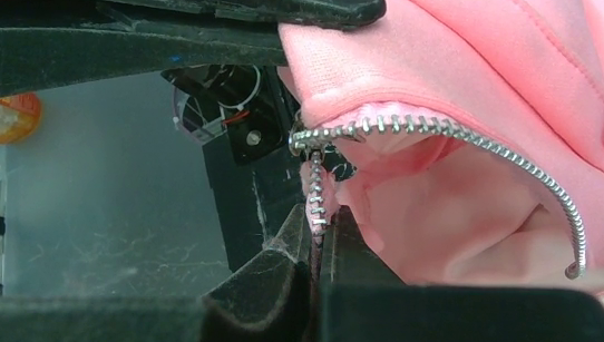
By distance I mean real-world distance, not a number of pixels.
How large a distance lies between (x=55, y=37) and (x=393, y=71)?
3.29 inches

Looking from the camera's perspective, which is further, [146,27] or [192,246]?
[192,246]

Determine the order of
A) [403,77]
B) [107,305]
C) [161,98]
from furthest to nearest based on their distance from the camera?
[161,98], [403,77], [107,305]

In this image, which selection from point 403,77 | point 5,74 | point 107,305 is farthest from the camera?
point 5,74

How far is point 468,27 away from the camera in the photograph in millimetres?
128

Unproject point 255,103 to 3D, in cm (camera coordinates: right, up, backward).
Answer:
(-5.6, 8.4, -60.4)

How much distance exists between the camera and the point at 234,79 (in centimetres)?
57.7

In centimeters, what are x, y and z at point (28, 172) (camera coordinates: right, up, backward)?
(-43.0, -0.1, -80.2)

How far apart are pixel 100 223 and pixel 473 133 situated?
657 millimetres

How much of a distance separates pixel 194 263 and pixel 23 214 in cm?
35.5

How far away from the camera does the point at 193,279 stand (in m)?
0.57

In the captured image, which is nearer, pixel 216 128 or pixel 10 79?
pixel 10 79

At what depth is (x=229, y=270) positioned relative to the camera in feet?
1.81

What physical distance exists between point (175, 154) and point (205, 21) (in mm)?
551

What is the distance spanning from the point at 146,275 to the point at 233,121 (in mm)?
215

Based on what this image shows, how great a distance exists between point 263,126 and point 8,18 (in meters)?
0.47

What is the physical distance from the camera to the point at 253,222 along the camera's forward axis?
556 mm

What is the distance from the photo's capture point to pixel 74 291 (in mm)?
667

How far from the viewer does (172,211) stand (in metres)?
0.62

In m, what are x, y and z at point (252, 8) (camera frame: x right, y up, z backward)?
(-0.011, 0.037, -0.109)

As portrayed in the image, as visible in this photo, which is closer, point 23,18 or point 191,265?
point 23,18

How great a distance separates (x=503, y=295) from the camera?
33mm

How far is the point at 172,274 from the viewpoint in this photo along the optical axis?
59.2cm
